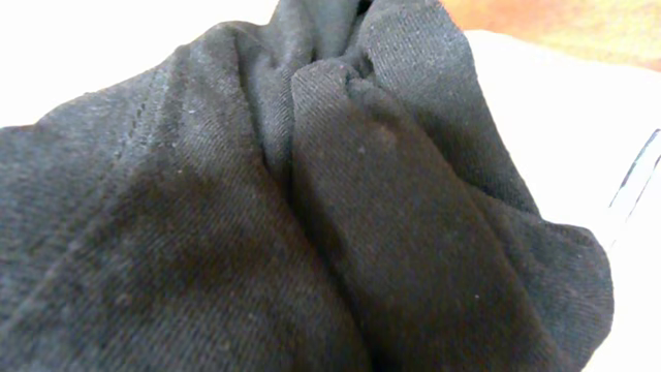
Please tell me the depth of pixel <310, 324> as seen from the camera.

In this image, the depth of pixel <310, 324> is roughly 5.8 cm.

